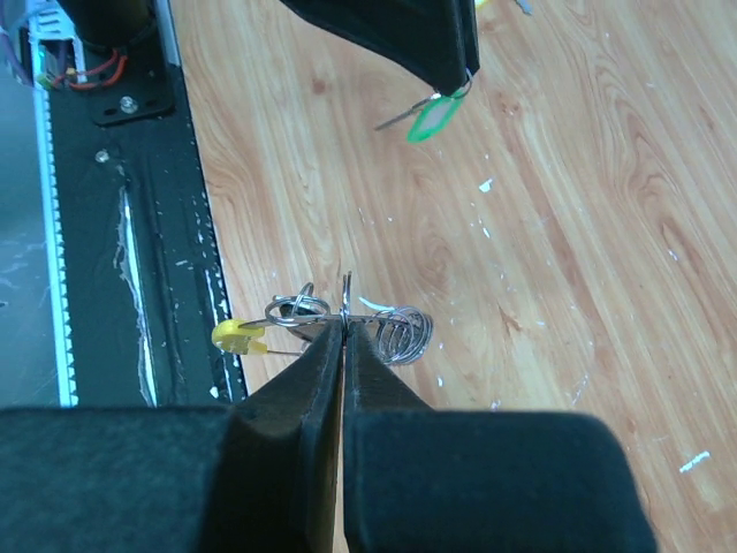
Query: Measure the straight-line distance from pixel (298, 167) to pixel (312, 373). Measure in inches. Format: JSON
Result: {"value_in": 12.1}
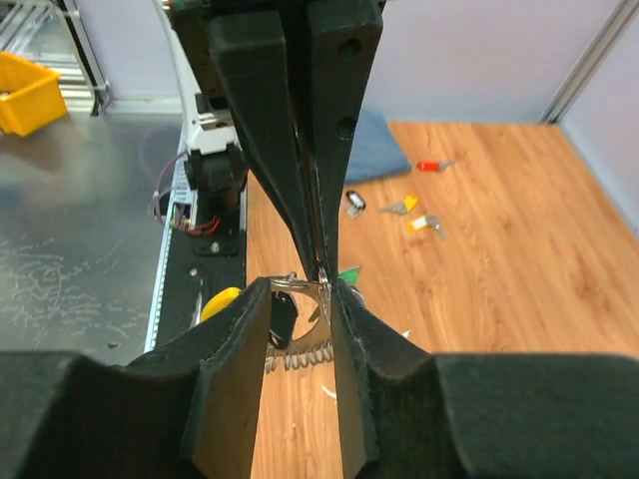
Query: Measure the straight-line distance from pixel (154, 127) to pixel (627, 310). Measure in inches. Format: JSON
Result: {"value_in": 35.4}
